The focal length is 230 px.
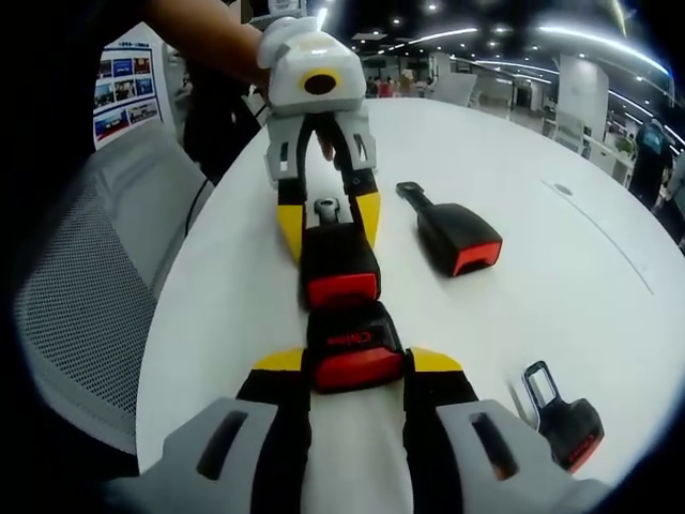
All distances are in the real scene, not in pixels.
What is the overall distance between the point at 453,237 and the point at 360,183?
8.9cm

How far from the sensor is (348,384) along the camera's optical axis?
0.10 meters

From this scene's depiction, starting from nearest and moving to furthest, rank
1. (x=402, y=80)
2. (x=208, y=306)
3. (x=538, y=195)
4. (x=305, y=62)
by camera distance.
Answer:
(x=305, y=62)
(x=208, y=306)
(x=538, y=195)
(x=402, y=80)

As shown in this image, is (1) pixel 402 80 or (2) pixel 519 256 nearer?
(2) pixel 519 256

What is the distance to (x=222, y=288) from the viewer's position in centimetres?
18.2

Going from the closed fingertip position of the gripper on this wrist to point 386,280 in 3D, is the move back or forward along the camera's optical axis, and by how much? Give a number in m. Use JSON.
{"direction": "forward", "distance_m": 0.050}

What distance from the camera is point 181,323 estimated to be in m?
0.15

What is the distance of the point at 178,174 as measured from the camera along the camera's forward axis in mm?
288

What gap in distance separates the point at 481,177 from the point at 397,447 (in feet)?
1.24

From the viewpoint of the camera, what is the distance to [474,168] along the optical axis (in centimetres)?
34.0

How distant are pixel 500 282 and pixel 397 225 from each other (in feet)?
0.38

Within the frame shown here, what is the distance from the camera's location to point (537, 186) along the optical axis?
0.29 metres

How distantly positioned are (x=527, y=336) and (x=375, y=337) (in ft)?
0.39

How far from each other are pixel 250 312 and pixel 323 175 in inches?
9.83

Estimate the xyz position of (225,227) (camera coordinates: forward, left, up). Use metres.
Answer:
(0.258, 0.156, 0.035)

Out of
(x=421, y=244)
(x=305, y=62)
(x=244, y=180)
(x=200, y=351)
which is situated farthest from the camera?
(x=244, y=180)

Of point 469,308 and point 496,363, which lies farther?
point 469,308

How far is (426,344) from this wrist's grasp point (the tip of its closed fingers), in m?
0.05

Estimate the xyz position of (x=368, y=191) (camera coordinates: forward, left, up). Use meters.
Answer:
(0.189, -0.018, 0.055)

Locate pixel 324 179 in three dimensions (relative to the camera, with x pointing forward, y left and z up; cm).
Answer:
(32.7, 3.5, 11.4)

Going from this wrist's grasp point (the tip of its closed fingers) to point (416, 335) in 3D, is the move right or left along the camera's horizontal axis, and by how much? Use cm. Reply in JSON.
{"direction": "right", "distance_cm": 4.1}

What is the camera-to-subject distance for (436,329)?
0.455 ft

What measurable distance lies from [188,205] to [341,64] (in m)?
0.33

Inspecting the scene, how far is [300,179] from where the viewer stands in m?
0.18

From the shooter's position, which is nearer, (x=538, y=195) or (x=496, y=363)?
(x=496, y=363)

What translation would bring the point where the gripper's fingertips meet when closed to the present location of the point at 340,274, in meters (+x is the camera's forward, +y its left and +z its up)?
(0.014, 0.008, 0.050)

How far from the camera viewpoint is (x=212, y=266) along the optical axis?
20.5 centimetres
